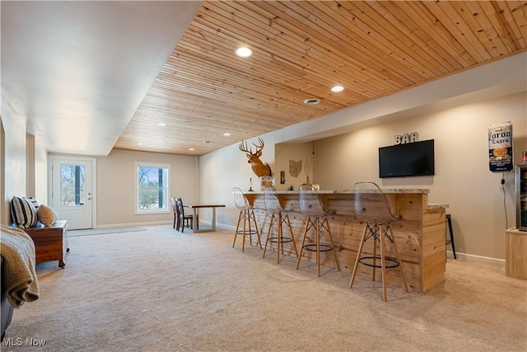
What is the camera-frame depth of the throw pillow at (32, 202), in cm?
419.1
